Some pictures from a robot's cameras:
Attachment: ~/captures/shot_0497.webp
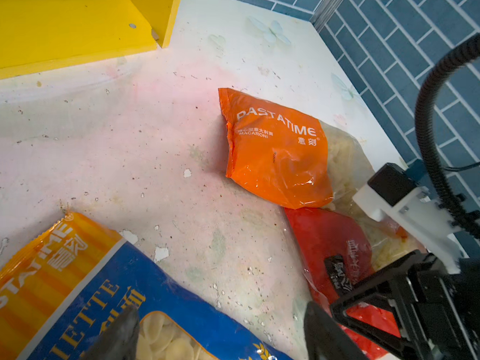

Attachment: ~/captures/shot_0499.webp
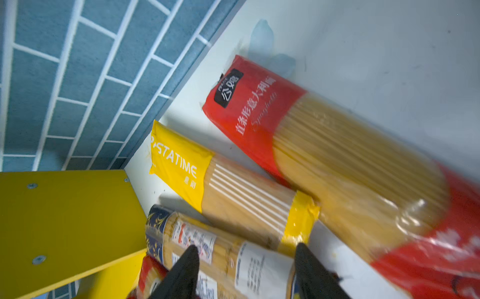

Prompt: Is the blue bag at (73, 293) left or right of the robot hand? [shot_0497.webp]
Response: Left.

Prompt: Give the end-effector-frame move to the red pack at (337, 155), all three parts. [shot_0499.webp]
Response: Head 71 millimetres right, 31 millimetres up and 50 millimetres forward.

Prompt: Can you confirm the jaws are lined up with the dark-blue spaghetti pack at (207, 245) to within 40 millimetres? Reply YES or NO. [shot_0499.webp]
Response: NO

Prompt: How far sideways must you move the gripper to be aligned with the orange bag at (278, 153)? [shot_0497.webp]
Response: Maybe 79 millimetres right.

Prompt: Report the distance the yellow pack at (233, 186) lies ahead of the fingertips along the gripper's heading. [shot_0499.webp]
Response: I'd say 87 millimetres.

